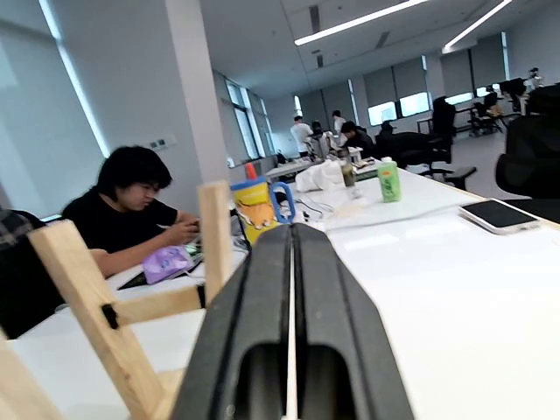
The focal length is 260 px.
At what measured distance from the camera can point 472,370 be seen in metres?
0.254

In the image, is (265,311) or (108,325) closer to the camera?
(265,311)

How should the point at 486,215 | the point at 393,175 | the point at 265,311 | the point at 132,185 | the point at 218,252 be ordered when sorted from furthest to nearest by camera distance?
the point at 132,185, the point at 393,175, the point at 486,215, the point at 218,252, the point at 265,311

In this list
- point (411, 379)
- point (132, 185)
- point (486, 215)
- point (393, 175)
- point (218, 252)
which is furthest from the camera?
point (132, 185)

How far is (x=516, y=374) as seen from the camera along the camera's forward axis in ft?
0.777

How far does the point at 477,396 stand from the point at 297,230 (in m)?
0.264

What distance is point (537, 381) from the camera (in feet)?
0.736

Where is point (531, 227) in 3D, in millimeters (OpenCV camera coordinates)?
(437, 6, 465)

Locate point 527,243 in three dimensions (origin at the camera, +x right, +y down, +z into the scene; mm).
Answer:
(397, 32, 430)

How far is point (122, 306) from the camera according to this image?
221 mm

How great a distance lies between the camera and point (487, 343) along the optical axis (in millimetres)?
277

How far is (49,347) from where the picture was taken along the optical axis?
52.8cm

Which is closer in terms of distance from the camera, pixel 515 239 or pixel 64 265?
pixel 64 265

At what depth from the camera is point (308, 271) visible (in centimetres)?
6.8

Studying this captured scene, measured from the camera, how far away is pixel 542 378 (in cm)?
22.5

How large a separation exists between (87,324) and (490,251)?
0.550 m

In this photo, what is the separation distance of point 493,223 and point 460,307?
10.51 inches

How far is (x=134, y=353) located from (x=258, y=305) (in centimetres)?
24.8

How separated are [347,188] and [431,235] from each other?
0.726 metres

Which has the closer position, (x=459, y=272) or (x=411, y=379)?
(x=411, y=379)

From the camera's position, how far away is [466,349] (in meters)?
0.278

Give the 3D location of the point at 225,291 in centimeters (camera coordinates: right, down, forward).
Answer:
(-1.4, 1.7, 6.5)

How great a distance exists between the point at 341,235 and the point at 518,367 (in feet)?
1.554
